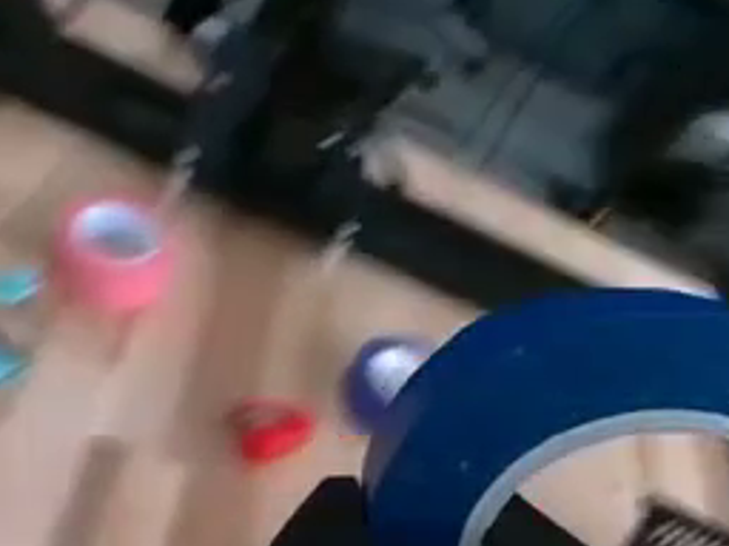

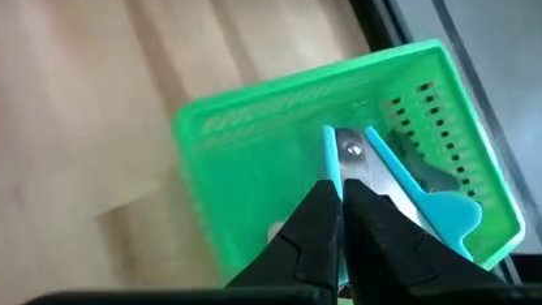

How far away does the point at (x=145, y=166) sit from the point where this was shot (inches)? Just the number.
7.6
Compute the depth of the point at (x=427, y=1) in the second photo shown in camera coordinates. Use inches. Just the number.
63.0
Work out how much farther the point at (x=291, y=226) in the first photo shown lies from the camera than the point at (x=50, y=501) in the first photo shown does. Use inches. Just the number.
8.9
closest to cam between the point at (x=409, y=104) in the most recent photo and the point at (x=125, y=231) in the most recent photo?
point at (x=125, y=231) in the most recent photo
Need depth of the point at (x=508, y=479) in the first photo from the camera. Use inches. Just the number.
3.6
